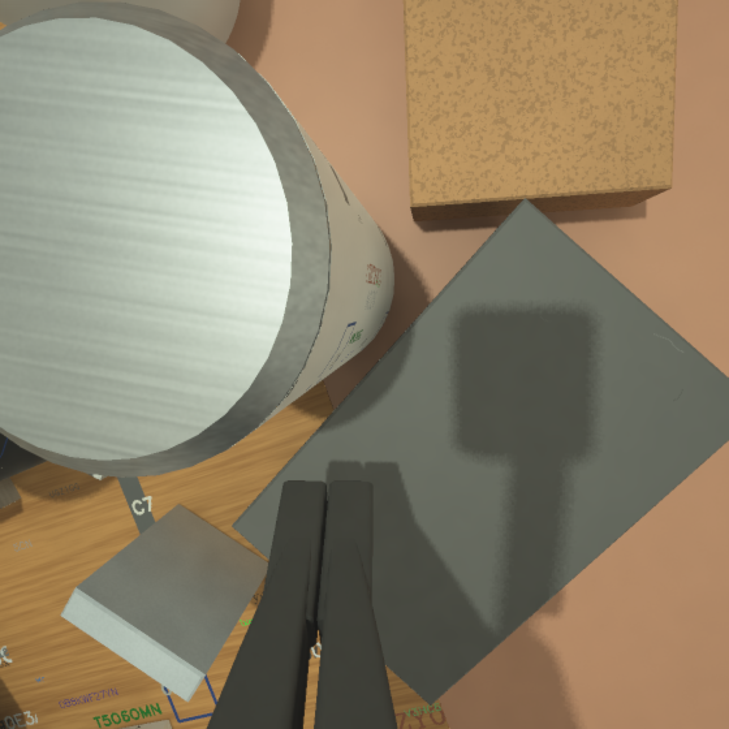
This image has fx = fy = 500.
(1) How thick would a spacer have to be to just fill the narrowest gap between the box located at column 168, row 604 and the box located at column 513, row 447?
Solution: approx. 3.1 cm
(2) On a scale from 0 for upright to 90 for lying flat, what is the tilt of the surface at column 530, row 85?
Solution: approx. 90 degrees
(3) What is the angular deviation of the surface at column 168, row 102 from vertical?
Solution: approx. 90 degrees
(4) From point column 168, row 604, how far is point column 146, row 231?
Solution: approx. 13.7 cm
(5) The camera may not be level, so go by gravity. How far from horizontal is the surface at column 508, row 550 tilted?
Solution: approx. 0 degrees
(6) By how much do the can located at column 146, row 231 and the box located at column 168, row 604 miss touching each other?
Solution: approx. 7.4 cm
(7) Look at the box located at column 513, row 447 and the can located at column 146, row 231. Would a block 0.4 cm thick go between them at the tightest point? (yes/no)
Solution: yes
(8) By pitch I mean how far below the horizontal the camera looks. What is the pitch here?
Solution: approx. 79 degrees
